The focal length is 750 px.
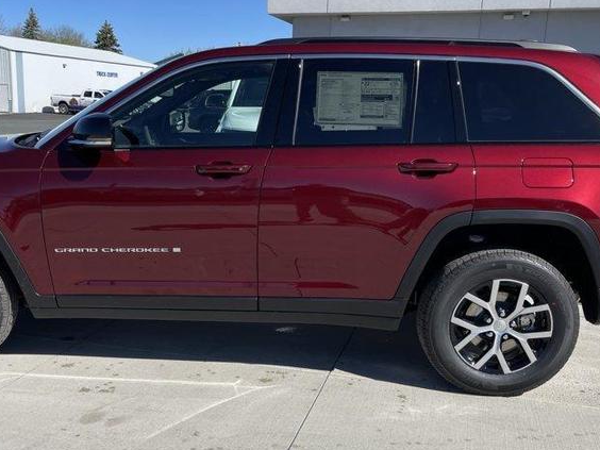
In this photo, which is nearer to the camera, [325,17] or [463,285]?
[463,285]

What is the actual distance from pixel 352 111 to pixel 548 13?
17.0m

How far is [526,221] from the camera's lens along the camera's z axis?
3982 mm

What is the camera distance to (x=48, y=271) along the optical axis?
164 inches

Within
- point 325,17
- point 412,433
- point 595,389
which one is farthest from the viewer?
point 325,17

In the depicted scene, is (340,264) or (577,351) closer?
(340,264)

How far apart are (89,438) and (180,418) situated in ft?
1.56

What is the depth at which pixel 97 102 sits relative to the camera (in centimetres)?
428

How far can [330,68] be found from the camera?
416cm

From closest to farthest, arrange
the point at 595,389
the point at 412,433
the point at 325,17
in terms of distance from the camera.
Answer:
1. the point at 412,433
2. the point at 595,389
3. the point at 325,17

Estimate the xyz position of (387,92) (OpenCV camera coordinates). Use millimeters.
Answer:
(464, -707, 4136)

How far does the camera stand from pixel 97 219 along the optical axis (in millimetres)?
4070

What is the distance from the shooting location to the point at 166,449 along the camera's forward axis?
341 cm

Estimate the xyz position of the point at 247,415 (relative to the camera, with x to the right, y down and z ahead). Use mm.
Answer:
(-270, 980, 3812)

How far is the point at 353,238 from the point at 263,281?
54cm

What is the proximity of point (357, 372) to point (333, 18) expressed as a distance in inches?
688

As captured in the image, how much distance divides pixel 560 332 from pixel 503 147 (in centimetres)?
103

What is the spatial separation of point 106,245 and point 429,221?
5.72ft

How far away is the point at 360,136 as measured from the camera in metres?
4.07

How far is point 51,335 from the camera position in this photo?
499 cm

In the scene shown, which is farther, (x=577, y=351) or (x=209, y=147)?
(x=577, y=351)

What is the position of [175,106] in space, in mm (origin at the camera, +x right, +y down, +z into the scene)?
(-699, -658, 4212)

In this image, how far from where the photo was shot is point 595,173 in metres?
3.96
